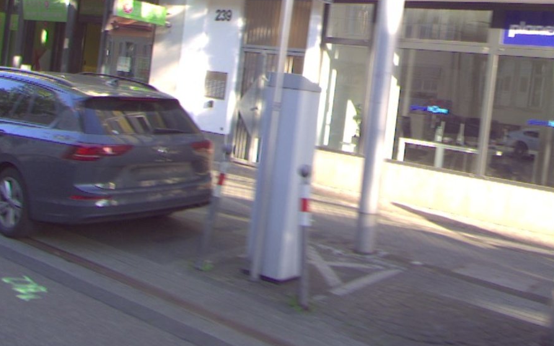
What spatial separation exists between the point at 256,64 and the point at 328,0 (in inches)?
284

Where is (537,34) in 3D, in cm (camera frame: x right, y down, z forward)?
(359, -183, 790)

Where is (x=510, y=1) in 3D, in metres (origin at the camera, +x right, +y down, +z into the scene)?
(3.23, -2.29, 7.97)

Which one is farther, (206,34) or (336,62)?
(206,34)

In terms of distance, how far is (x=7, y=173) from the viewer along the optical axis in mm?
6113

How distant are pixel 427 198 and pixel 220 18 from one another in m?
5.40

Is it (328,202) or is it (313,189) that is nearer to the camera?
(313,189)

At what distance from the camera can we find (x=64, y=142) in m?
5.66

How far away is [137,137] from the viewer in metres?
5.74

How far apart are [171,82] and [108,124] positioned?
708 centimetres

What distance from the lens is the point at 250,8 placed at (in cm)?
1166

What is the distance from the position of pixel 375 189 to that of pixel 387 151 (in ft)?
1.29

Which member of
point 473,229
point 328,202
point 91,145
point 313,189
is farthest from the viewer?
point 328,202

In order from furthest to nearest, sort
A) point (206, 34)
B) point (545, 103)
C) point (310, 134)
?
point (545, 103) → point (206, 34) → point (310, 134)

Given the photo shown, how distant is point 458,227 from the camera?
26.4 ft

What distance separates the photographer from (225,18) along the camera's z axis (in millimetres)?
11774

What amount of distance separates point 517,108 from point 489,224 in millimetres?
6543

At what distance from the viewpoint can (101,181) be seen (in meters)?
5.64

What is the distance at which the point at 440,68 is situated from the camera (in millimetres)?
13791

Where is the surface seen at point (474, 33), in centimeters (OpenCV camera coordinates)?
(397, -270, 1175)

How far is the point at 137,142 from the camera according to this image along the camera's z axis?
18.8ft

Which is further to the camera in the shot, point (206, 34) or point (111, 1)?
point (111, 1)

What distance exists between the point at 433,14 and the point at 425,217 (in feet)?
12.3
